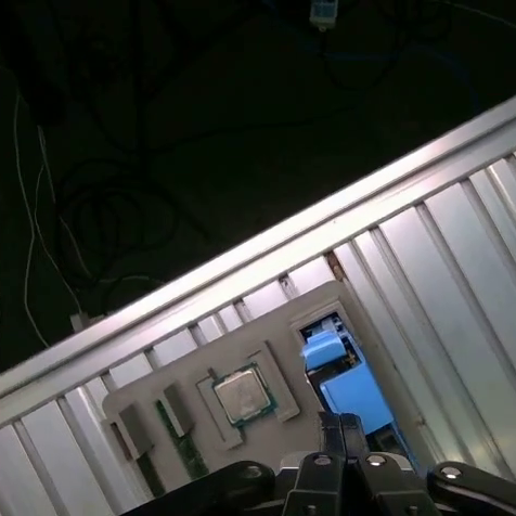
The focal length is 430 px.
**Is the processor chip's width bigger than 5 centimetres?
A) Yes B) No**
B

**What's the z-distance of the processor chip from the camera?
A) 30.9 centimetres B) 17.1 centimetres**
A

